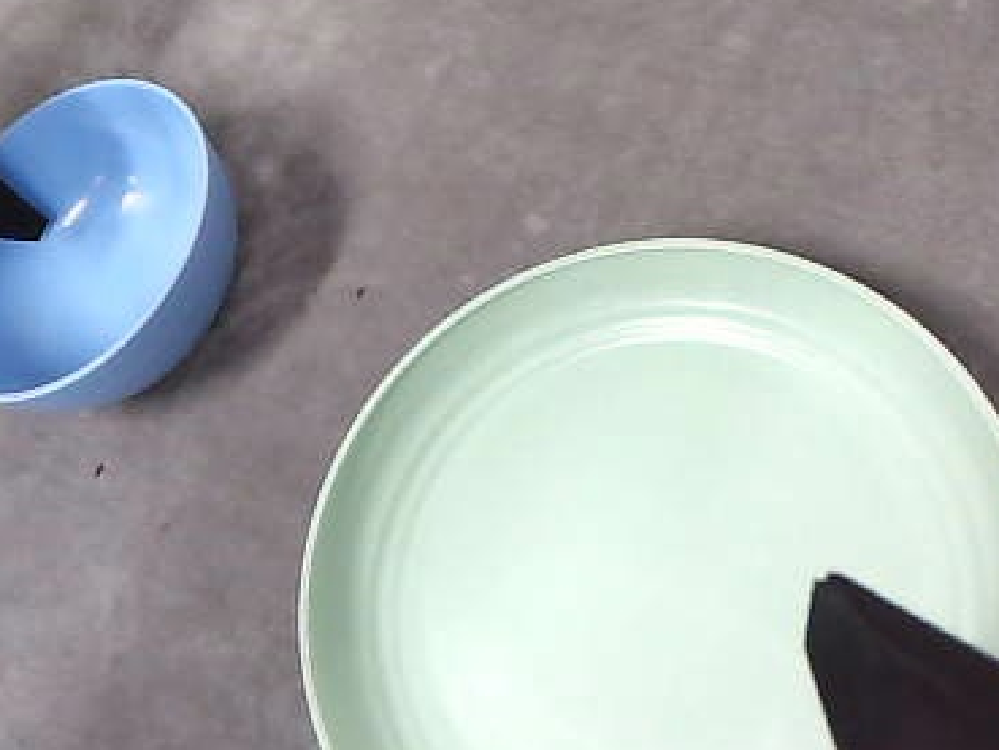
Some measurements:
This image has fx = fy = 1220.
**teleop check: sideways distance from claw to the plate at [664, 586]? Roughly is fine. Say it as you would aloud.**
eight centimetres right

**how far left-right is the bowl at [82, 247] relative to the hand
Roughly is fine. Say it as you would aloud.**
eleven centimetres left

**Along the approach direction, how far must the gripper still advance to reach the bowl at [82, 247]? Roughly is fine. Say it as you would aloud.**
thirty-eight centimetres

**Distance of the plate at [664, 586] from the lens? Roughly is fine. Say it as you would aloud.**
thirty-four centimetres

